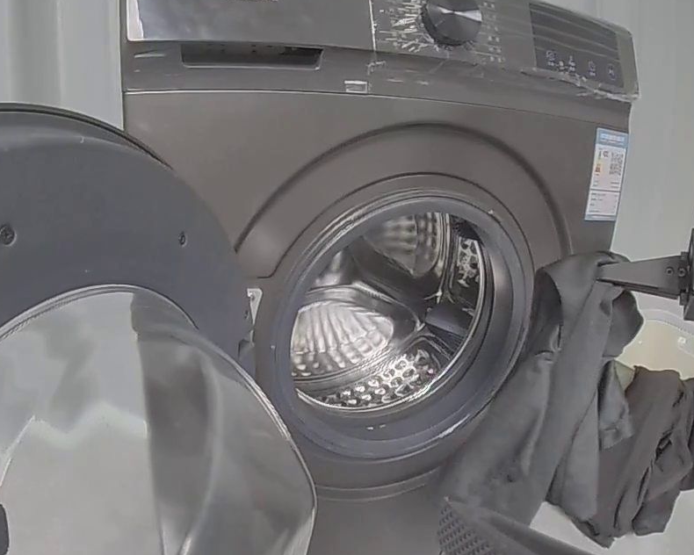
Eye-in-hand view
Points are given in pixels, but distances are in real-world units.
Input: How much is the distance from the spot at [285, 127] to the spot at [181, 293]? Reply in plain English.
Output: The distance separating the spot at [285, 127] and the spot at [181, 293] is roughly 195 millimeters.
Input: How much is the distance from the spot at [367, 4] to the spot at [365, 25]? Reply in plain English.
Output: The distance separating the spot at [367, 4] and the spot at [365, 25] is roughly 22 millimeters.
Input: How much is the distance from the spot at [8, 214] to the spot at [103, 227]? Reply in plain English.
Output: The distance separating the spot at [8, 214] and the spot at [103, 227] is roughly 57 millimeters.
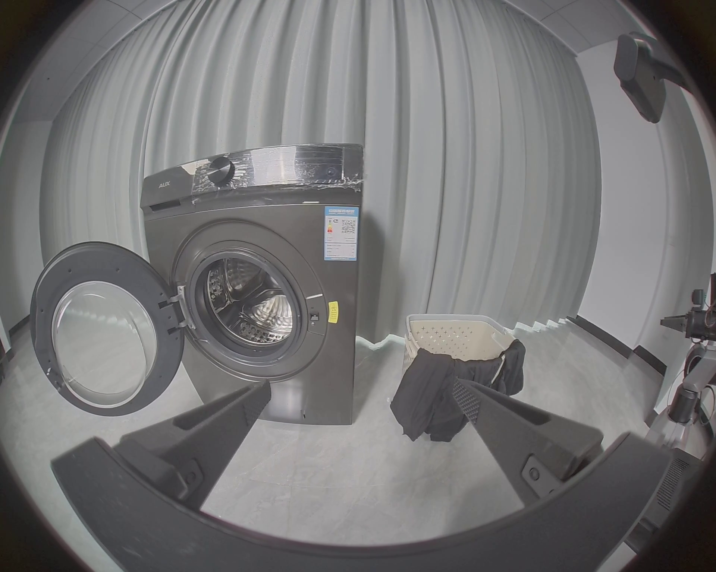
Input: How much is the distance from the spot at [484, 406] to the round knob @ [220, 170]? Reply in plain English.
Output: The distance separating the spot at [484, 406] and the round knob @ [220, 170] is roughly 516 millimeters.
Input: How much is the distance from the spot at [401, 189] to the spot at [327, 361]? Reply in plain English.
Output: The distance separating the spot at [401, 189] and the spot at [327, 361] is roughly 850 millimeters.
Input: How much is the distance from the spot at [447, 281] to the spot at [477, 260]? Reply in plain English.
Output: The distance separating the spot at [447, 281] and the spot at [477, 260] is roughly 229 millimeters.
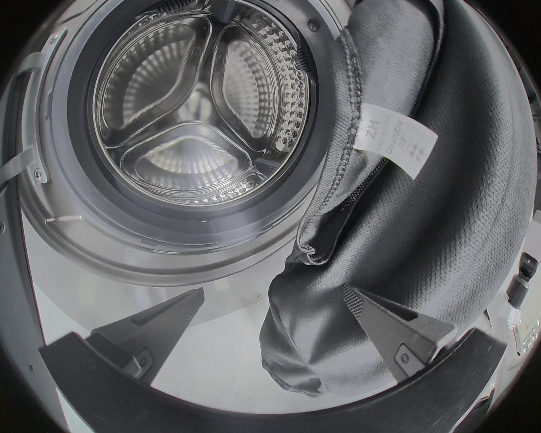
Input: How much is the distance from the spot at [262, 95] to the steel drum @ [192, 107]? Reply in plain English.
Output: The distance separating the spot at [262, 95] and the steel drum @ [192, 107] is roughly 208 millimeters.
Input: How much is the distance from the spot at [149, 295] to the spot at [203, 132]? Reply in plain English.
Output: The distance separating the spot at [149, 295] and the spot at [203, 132] is roughly 383 millimeters.
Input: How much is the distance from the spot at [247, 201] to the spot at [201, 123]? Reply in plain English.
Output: The distance separating the spot at [247, 201] and the spot at [201, 123] is roughly 259 millimeters.
